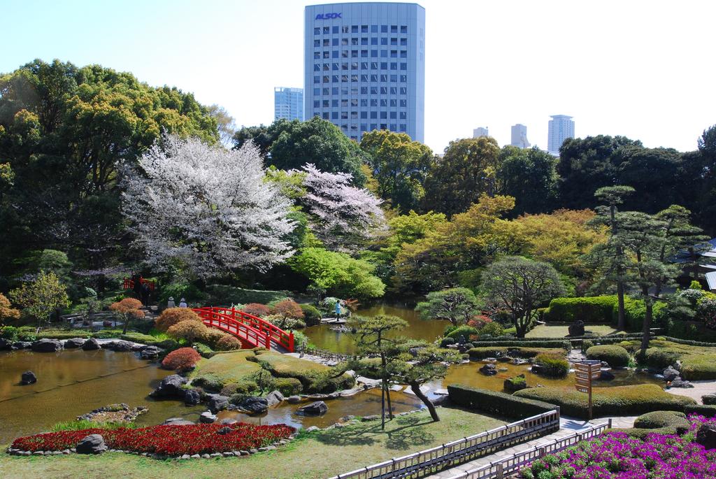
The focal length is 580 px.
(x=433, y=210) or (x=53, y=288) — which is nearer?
(x=53, y=288)

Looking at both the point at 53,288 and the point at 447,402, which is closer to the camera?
the point at 447,402

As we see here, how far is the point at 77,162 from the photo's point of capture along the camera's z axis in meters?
36.0

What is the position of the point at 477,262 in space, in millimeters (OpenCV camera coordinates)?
(7910, 1522, 38031)

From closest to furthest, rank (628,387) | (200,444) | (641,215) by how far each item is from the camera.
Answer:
1. (200,444)
2. (628,387)
3. (641,215)

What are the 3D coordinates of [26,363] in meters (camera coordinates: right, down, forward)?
(-13.76, 5.13, 23.91)

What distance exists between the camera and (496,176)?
5562cm

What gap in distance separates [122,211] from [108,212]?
2.86 feet

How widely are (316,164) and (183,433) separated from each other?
115ft

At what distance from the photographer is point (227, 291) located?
34812mm

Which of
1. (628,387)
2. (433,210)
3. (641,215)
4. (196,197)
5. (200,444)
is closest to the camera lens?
(200,444)

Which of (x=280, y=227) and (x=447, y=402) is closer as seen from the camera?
(x=447, y=402)

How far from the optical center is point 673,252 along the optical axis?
1051 inches

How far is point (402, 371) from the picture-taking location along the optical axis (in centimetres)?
1455

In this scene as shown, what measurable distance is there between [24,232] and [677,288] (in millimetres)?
35725

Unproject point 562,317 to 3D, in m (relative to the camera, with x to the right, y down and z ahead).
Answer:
(11.02, 4.18, 31.06)

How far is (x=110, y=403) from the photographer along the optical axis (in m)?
18.7

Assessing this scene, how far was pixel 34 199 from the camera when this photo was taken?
3312cm

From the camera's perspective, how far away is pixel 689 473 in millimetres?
10734

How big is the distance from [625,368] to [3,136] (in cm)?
3491

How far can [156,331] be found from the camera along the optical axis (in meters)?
28.4

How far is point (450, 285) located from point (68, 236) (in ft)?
79.2

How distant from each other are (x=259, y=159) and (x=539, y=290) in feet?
64.8
